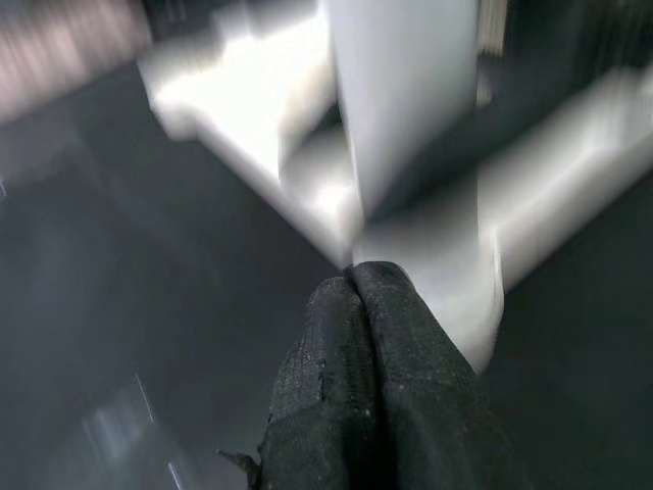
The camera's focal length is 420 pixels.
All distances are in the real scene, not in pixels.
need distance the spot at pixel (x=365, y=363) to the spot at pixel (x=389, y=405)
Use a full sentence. Taking depth into account, the spot at pixel (x=365, y=363) and the spot at pixel (x=389, y=405) are 0.7 centimeters apart.
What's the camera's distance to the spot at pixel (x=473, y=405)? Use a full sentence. From the lens, the spot at pixel (x=473, y=405) is about 5.7 centimeters away.
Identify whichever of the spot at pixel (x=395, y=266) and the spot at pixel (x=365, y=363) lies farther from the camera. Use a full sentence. For the spot at pixel (x=395, y=266) versus the spot at pixel (x=365, y=363), the deeper object is the spot at pixel (x=395, y=266).
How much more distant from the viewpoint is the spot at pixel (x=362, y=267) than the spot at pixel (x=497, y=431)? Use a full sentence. Subtracting the depth of the spot at pixel (x=497, y=431) from that of the spot at pixel (x=362, y=267) gives 4.0 centimeters.
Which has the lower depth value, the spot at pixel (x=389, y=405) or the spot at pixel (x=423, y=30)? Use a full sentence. Comparing the spot at pixel (x=389, y=405) and the spot at pixel (x=423, y=30), the smaller distance from the camera belongs to the spot at pixel (x=389, y=405).
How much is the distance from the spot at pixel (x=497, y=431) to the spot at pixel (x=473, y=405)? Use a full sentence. The segment joining the spot at pixel (x=497, y=431) and the spot at pixel (x=473, y=405) has a length of 0.4 centimeters.
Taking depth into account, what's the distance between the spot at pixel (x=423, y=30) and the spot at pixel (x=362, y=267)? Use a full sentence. A string stretched from the spot at pixel (x=423, y=30) to the spot at pixel (x=362, y=267) would measure 6.1 centimeters.
